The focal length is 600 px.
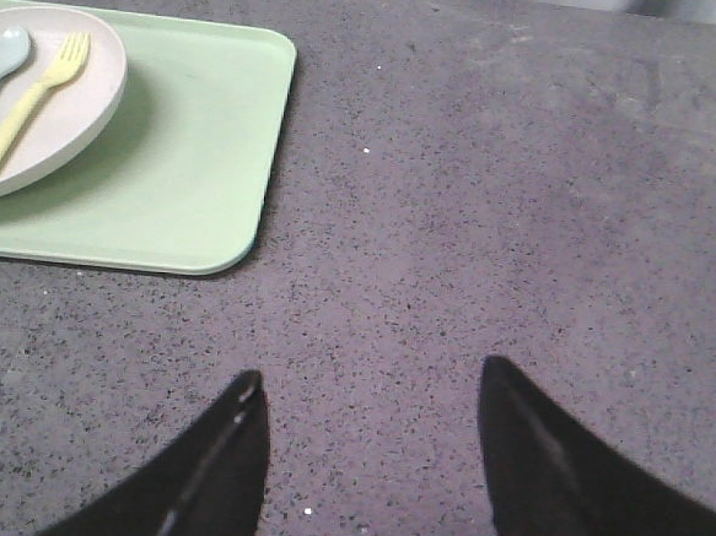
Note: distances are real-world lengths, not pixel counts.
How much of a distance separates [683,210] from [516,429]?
1.395 ft

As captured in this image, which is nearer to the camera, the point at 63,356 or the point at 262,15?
the point at 63,356

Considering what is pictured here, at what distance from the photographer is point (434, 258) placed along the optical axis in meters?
0.400

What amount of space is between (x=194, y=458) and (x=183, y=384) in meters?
0.262

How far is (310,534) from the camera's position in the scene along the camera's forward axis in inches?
11.49

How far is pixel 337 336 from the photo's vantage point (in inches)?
14.09

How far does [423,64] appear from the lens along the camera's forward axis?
1.767ft

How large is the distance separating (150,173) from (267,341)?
0.161 meters

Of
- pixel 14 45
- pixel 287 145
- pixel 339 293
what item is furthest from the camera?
pixel 14 45

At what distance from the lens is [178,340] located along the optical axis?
34.9cm

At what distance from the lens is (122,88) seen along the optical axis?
0.433 m

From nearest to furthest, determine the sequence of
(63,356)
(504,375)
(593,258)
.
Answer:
(504,375)
(63,356)
(593,258)

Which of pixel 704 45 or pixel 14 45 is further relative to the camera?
pixel 704 45

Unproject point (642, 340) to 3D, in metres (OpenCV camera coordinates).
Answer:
(0.175, 0.044, 0.374)

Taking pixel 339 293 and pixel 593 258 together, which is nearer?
pixel 339 293

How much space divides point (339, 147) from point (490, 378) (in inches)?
14.73

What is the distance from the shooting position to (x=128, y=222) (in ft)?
1.300

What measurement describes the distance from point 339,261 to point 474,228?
0.100 metres

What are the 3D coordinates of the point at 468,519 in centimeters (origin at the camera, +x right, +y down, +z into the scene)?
(5.4, 12.2, 30.1)

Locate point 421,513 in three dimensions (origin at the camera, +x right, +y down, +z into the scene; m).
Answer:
(0.031, 0.119, 0.301)

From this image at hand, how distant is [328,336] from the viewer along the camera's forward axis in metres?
0.357

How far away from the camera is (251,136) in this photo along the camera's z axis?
457 mm

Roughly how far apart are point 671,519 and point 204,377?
0.297 metres
